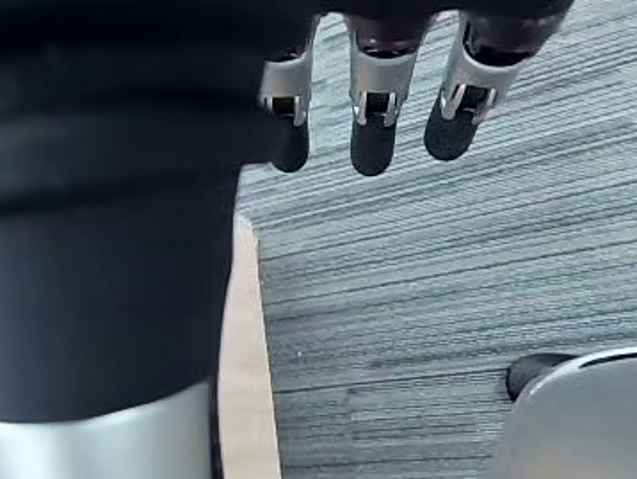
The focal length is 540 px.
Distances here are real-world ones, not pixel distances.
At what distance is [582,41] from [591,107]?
0.278 feet

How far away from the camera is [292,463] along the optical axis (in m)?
0.64

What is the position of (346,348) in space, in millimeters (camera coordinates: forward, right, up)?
(658, 33, -136)

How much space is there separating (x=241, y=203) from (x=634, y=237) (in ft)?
1.60

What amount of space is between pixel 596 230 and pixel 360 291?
10.59 inches

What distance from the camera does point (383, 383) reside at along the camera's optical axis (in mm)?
628

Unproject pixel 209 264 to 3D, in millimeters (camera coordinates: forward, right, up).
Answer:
(63, -13, -3)

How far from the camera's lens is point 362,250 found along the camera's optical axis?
0.69m

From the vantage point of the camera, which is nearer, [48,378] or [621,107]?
[48,378]

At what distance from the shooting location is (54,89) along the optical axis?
0.05 meters

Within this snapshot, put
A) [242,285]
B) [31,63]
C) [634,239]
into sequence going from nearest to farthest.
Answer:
[31,63], [634,239], [242,285]

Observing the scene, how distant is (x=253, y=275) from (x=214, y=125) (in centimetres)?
66.8

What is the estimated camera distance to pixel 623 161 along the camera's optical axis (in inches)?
23.87

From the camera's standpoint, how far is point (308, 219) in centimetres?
73.2

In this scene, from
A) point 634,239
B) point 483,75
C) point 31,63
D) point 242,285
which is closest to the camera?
point 31,63

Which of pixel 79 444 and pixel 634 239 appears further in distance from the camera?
pixel 634 239

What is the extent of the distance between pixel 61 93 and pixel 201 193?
17 mm

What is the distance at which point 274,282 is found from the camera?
2.369 ft

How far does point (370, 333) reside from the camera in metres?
0.65

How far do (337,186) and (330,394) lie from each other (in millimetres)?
275

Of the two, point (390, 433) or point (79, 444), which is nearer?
point (79, 444)

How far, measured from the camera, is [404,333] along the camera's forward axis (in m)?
0.64

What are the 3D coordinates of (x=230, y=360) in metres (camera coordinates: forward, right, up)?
(0.626, -0.107, -0.146)
